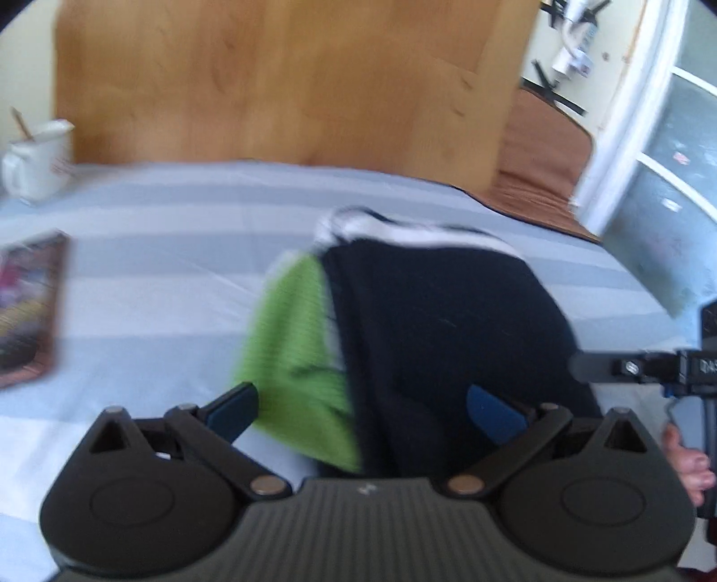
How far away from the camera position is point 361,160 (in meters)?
0.504

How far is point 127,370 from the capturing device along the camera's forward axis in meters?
0.150

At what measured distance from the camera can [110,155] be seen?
342mm

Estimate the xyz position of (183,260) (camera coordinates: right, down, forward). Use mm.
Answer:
(-141, -35, 230)

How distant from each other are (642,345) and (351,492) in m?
0.465

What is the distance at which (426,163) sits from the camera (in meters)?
0.538

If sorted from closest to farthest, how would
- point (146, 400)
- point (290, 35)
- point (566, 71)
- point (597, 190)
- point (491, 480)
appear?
1. point (491, 480)
2. point (146, 400)
3. point (290, 35)
4. point (566, 71)
5. point (597, 190)

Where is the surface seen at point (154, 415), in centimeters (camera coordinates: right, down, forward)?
(-10.8, 5.6, 13.9)

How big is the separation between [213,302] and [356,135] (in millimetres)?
386

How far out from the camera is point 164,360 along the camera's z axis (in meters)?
0.164

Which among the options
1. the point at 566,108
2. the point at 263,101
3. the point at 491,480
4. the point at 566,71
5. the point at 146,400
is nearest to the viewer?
the point at 491,480

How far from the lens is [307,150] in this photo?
0.465 m

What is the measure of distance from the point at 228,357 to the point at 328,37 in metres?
0.442

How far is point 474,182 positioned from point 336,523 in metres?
0.627

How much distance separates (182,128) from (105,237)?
0.246 metres

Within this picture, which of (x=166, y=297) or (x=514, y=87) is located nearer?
(x=166, y=297)

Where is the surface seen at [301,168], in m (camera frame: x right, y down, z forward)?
(-0.094, -0.199, 0.448)

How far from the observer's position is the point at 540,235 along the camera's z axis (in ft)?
1.635

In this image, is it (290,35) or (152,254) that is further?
(290,35)

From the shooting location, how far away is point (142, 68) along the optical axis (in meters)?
0.283

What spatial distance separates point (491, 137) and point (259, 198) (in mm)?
441

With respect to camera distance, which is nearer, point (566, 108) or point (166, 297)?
point (166, 297)

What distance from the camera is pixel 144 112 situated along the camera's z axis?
33.0cm
